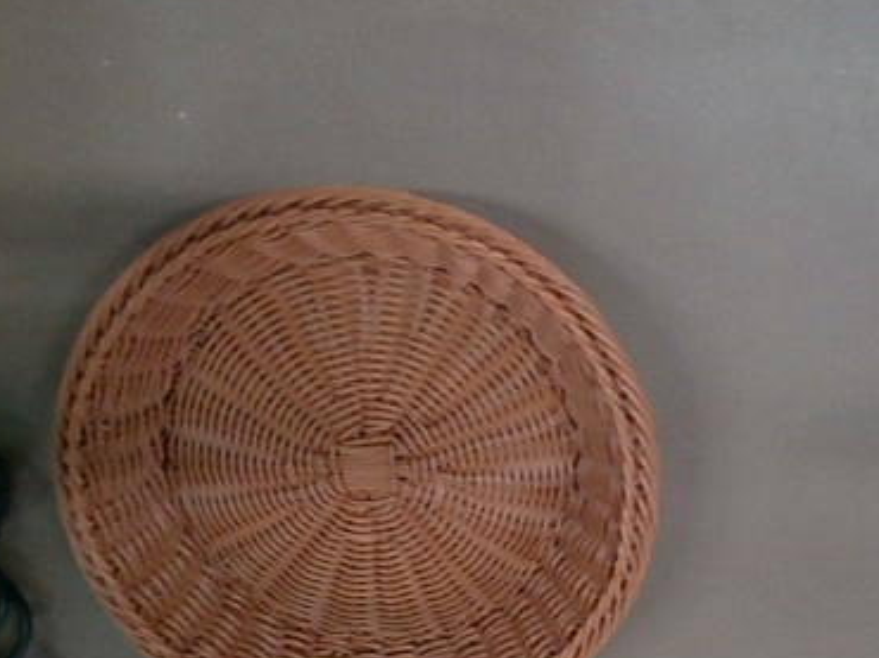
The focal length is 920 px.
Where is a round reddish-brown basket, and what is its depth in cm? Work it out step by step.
Pixel: (357, 450)
Edges: (58, 466), (656, 466)
Span in the image = 656 - 58 = 598 px
Physical span ~ 28.9 cm
Depth = focal length * physical span / span in the image = 920 * 28.9 / 598 = 44.5 cm
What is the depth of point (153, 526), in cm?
48.4
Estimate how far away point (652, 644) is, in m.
0.524
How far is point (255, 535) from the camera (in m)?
0.496
